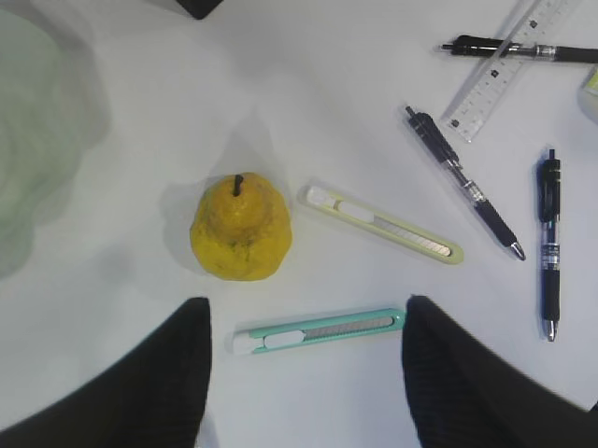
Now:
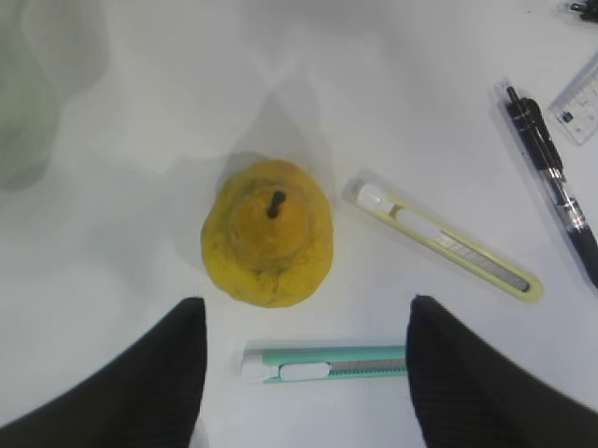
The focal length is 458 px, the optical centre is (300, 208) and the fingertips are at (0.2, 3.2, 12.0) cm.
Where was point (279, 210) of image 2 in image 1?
[240, 189]
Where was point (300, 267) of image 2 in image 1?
[264, 239]
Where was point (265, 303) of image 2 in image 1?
[243, 275]
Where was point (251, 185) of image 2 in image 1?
[221, 183]
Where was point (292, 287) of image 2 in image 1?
[261, 256]
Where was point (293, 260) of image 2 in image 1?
[258, 234]
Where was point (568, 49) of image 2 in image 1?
[446, 75]
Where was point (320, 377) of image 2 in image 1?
[296, 343]
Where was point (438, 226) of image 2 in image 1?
[372, 212]
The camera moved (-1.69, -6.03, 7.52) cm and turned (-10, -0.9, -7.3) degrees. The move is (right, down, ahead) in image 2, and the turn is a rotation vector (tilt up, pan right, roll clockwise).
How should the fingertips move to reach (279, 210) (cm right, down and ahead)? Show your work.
In image 1: (240, 189)
Lens distortion: small
Without the rotation = (240, 189) rotated by (10, 0.9, 7.3) degrees = (254, 101)
Shift in y = 101 - 210 = -109 px
Pixels from centre = 101 - 208 = -107 px
Depth = (focal length · move down - pixels from centre · move ahead) / shift = (458 · (-6.03) - (-107) · 7.52) / (-109) = (-2761.74 - (-804.64)) / (-109) = -1957.1 / (-109) = 18.0 cm
Right of the camera = (x - centre x) · depth / focal length = (279 - 300) · 18.0 / 458 = -0.8 cm
Down from the camera = (y - centre y) · depth / focal length = (210 - 208) · 18.0 / 458 = 0.1 cm
From the fingertips = (right, down, depth) - fingertips = (-0.8, 0.1, 18.0) - (0.2, 3.2, 12.0) = (-1.0, -3.1, 6.0) cm
Would the fingertips close on that exact spot? no
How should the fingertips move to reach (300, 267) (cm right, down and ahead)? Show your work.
In image 1: (264, 239)
Lens distortion: small
Without the rotation = (264, 239) rotated by (10, 0.9, 7.3) degrees = (273, 155)
Shift in y = 155 - 267 = -112 px
Pixels from centre = 155 - 208 = -53 px
Depth = (focal length · move down - pixels from centre · move ahead) / shift = (458 · (-6.03) - (-53) · 7.52) / (-112) = (-2761.74 - (-398.56)) / (-112) = -2363.18 / (-112) = 21.1 cm
Right of the camera = (x - centre x) · depth / focal length = (300 - 300) · 21.1 / 458 = 0.0 cm
Down from the camera = (y - centre y) · depth / focal length = (267 - 208) · 21.1 / 458 = 2.7 cm
From the fingertips = (right, down, depth) - fingertips = (0.0, 2.7, 21.1) - (0.2, 3.2, 12.0) = (-0.2, -0.5, 9.1) cm
Would the fingertips close on that exact spot? no
